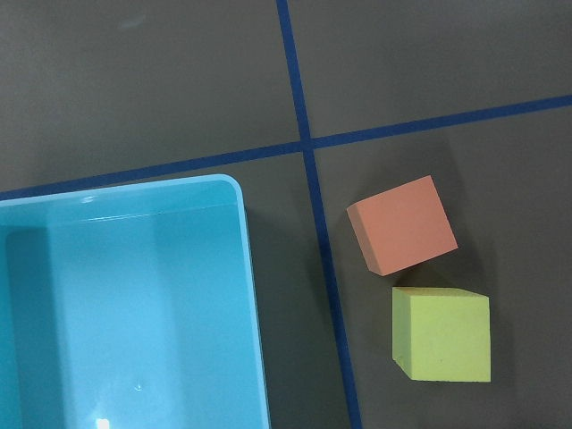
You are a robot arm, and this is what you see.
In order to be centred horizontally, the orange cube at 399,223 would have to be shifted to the left.
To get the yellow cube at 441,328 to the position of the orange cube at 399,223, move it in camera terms 3 cm to the left, 8 cm up and 0 cm forward.
